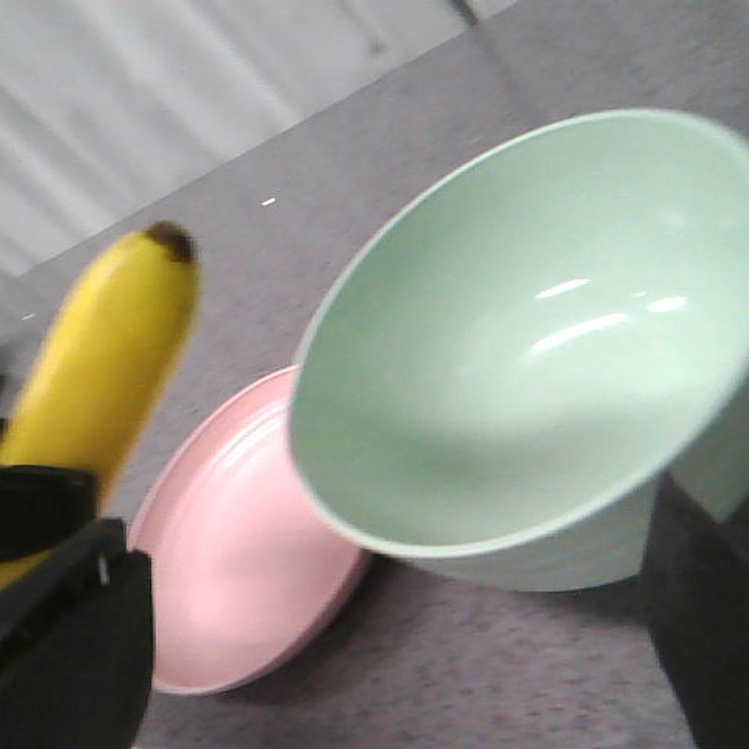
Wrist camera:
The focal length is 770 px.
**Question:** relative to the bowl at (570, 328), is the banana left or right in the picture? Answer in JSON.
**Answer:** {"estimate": "left"}

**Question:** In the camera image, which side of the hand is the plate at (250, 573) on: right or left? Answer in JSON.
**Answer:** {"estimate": "left"}

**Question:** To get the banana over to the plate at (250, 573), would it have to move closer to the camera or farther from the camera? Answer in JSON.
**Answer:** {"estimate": "farther"}

